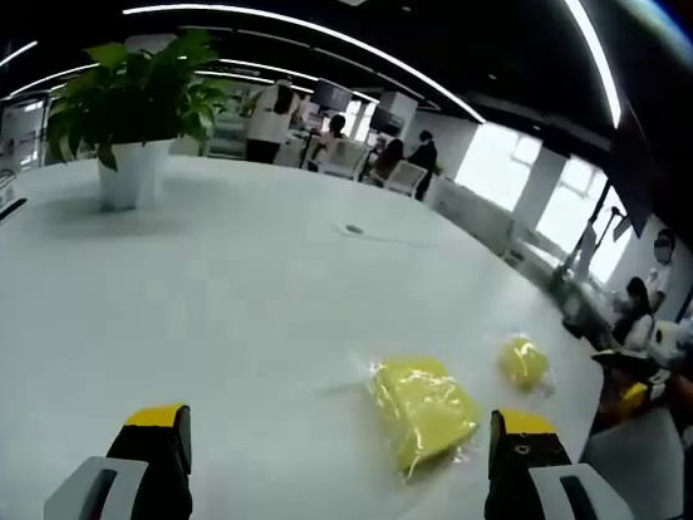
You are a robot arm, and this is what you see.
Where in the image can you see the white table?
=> (239, 298)
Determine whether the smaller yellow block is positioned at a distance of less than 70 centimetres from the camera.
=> yes
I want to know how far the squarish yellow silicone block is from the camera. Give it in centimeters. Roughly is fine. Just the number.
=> 17
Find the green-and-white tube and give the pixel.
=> can't see any green-and-white tube
